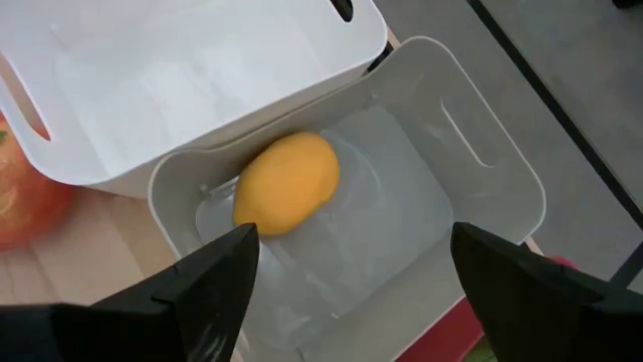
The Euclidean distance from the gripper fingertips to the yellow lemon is 0.092 meters.
